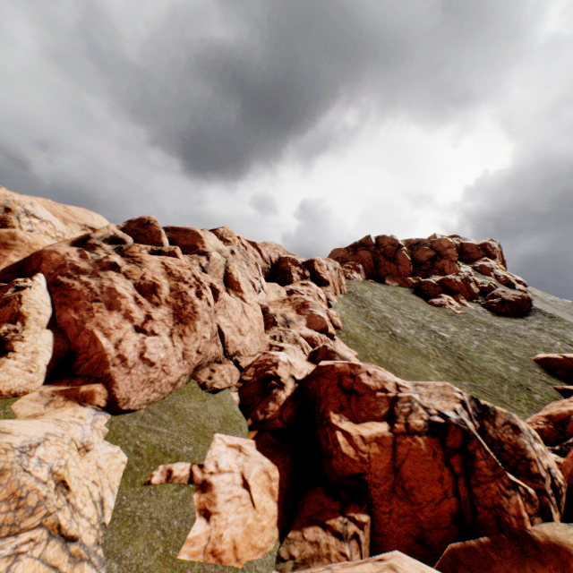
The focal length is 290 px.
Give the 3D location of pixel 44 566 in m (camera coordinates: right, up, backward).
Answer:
(-4.40, -5.09, -5.21)

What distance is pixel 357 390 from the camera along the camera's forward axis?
12.4m

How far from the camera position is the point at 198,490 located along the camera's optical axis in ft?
28.9

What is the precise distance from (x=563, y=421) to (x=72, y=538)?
30405 mm

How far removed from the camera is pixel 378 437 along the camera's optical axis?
10.8 meters

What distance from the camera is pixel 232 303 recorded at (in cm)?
1802

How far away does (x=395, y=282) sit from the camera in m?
58.8

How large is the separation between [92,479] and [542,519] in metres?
14.6

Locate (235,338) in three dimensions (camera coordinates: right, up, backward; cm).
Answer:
(-296, -302, -1650)

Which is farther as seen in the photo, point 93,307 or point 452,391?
point 452,391

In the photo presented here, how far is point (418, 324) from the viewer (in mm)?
41312

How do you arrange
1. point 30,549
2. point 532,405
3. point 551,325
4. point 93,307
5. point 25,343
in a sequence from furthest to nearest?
point 551,325 → point 532,405 → point 93,307 → point 25,343 → point 30,549

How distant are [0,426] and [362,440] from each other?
10519mm

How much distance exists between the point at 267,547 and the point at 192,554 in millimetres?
2314

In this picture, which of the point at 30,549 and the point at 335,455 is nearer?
the point at 30,549

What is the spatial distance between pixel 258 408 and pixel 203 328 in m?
4.44

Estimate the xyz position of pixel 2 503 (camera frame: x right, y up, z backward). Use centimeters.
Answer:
(-521, -398, -525)

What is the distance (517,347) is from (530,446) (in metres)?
34.1

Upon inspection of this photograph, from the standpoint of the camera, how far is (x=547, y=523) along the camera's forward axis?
830 cm

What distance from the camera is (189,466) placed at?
9.23 m

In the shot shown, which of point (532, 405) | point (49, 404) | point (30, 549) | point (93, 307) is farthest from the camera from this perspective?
point (532, 405)

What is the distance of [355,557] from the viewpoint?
8.33m

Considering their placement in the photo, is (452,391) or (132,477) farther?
(452,391)
